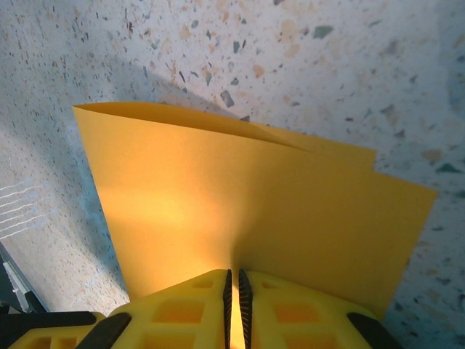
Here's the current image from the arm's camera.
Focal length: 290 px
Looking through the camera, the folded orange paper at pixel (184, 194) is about 9 cm away.
